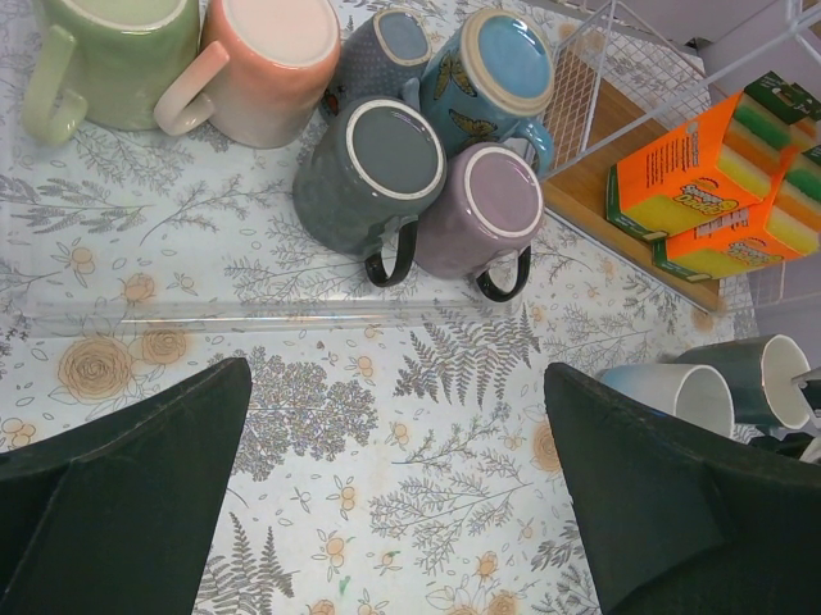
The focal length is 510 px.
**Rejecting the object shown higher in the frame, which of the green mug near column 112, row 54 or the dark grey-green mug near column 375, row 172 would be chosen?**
The dark grey-green mug.

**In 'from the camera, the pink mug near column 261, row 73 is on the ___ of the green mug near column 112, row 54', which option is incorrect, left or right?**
Left.

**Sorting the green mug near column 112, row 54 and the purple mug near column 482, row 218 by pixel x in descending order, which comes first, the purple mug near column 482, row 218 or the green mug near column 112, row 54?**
The purple mug.

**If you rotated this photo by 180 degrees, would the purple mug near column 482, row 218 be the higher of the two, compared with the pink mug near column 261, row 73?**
Yes.

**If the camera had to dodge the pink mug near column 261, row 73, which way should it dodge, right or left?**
Right.

